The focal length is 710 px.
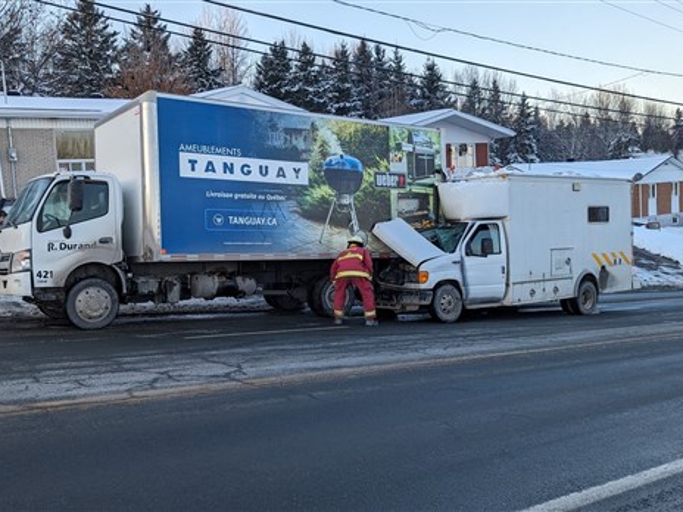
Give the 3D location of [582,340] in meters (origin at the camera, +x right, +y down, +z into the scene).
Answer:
(3.65, 1.28, 10.75)

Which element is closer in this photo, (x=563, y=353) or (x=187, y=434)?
(x=187, y=434)

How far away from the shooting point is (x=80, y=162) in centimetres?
2414

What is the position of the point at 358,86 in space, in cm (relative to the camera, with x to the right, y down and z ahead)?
(149, -1492, 6261)

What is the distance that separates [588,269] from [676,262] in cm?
1924

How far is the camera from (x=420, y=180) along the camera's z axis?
575 inches

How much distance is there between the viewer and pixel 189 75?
154ft

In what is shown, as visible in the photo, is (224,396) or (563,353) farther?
(563,353)

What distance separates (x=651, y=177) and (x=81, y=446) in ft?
175

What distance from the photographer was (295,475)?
15.0ft

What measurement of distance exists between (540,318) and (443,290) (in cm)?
277

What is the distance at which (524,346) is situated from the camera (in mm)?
10024

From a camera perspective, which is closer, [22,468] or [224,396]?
[22,468]

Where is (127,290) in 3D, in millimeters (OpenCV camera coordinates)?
(-3469, 560, 11629)

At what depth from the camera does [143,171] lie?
36.5 feet

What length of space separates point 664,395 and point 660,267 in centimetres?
2579

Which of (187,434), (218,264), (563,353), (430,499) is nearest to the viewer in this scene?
(430,499)

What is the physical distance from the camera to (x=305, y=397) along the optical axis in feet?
21.6

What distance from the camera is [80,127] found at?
78.5 feet

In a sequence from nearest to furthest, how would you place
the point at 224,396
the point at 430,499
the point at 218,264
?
the point at 430,499
the point at 224,396
the point at 218,264

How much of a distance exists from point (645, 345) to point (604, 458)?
589cm

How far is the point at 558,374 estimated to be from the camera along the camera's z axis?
8042mm

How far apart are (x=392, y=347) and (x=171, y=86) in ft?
112
